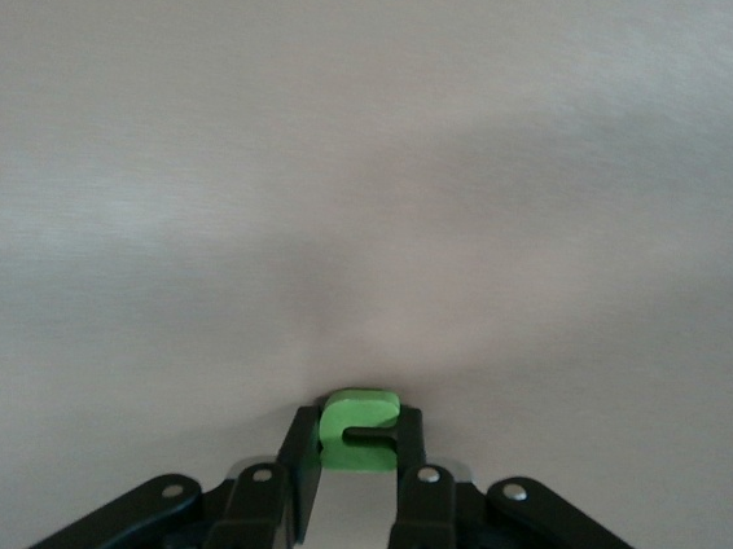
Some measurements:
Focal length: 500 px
What is the depth value of the bright green letter at (334, 433)? In cm, please. No need to be exact. Number only.
Answer:
15
What is the depth value of pixel (579, 124)? In cm, please. No need to be exact. Number only.
Answer:
14
What is the depth value of pixel (273, 317)? In cm, please. No need to be exact. Number only.
Answer:
16
What is the depth value of pixel (719, 354)? In cm, please. No need to be exact. Number only.
Answer:
15
